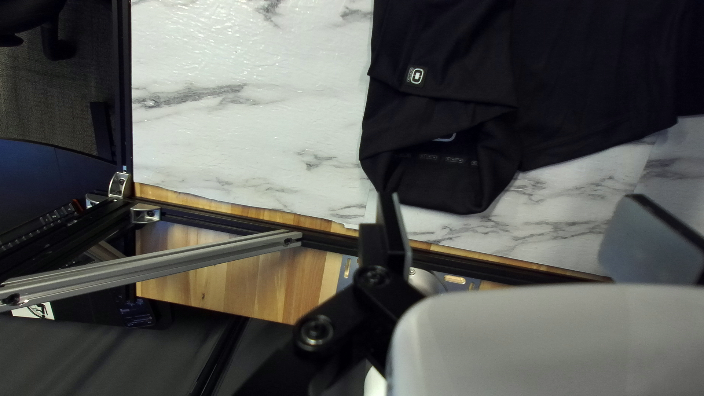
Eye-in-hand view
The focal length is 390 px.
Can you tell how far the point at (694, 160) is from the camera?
The point at (694, 160) is at a depth of 44.2cm.
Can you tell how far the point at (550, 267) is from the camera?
The point at (550, 267) is at a depth of 49.8cm.
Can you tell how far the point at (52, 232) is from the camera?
The point at (52, 232) is at a depth of 39.4cm.
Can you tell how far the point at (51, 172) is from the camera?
The point at (51, 172) is at a depth of 71.7cm.
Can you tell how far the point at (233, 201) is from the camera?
The point at (233, 201) is at a depth of 50.4cm.
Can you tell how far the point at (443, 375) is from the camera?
The point at (443, 375) is at a depth of 6.5cm.
